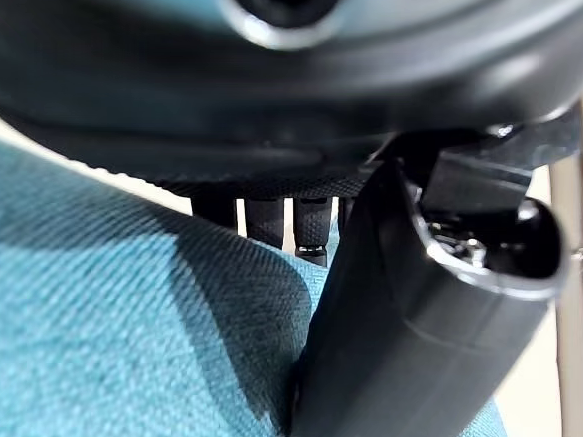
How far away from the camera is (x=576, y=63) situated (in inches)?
1.90

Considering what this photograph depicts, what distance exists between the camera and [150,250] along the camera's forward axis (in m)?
0.071

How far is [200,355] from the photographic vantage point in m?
0.070

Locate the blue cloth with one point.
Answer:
[114, 348]

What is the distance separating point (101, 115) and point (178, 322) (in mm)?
46

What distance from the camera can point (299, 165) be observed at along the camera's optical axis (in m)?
0.070

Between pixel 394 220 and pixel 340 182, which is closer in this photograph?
pixel 394 220

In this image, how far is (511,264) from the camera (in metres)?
0.059

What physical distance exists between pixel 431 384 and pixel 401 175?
0.146 ft

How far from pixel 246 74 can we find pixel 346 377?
0.221ft

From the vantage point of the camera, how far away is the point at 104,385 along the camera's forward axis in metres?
0.060

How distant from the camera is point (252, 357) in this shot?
0.243 feet

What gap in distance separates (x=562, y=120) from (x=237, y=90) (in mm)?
61

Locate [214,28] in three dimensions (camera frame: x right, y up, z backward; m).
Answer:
(-0.011, 0.028, -0.046)

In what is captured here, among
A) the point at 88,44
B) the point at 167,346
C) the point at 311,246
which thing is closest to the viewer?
the point at 88,44

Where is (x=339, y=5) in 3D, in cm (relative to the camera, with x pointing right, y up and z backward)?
(0.7, 3.0, -4.5)

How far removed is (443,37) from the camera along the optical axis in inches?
1.83
